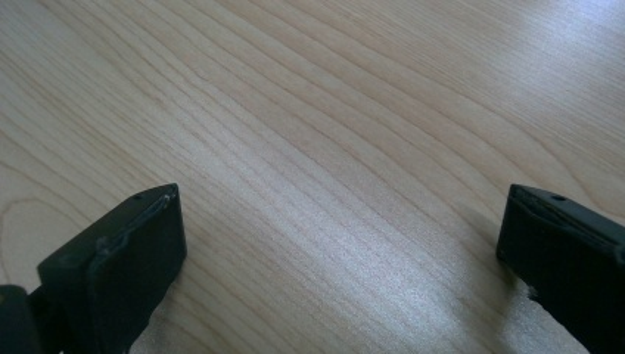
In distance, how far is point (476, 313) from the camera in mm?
90

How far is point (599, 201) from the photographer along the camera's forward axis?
10.4 cm

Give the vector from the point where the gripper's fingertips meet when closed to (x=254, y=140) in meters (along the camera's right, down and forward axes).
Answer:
(-0.030, -0.019, 0.003)

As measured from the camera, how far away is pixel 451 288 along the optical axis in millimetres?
93

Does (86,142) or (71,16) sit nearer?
(86,142)

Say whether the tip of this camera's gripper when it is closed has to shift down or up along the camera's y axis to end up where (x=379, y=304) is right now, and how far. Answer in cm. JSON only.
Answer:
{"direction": "down", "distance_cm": 3.0}

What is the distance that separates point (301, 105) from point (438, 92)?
54 millimetres

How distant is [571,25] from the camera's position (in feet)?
0.462

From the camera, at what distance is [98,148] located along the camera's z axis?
115 mm

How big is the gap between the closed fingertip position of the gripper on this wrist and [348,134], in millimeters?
22

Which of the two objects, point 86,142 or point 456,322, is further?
point 86,142

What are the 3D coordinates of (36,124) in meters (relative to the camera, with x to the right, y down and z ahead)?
(-0.104, -0.020, 0.119)

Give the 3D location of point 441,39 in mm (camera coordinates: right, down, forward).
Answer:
(56, -59, 138)

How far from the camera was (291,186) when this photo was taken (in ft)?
0.353

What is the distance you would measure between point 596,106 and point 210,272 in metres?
0.151

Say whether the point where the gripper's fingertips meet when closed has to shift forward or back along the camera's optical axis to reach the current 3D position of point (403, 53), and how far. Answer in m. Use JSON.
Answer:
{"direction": "forward", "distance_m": 0.022}

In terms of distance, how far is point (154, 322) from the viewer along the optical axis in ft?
0.293

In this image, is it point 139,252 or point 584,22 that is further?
point 584,22

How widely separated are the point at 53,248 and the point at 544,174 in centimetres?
16.2

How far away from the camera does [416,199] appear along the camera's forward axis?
10.5cm

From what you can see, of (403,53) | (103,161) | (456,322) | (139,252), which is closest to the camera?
(139,252)

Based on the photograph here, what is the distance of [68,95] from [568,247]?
0.166 meters

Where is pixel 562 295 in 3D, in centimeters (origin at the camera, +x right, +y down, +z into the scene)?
(5.1, 2.4, 6.5)

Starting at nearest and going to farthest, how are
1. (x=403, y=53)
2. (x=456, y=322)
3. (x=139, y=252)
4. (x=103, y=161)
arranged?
(x=139, y=252) → (x=456, y=322) → (x=103, y=161) → (x=403, y=53)

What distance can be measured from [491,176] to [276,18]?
0.111 meters

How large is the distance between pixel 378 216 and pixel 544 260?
4.5 centimetres

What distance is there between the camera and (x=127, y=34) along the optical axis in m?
0.140
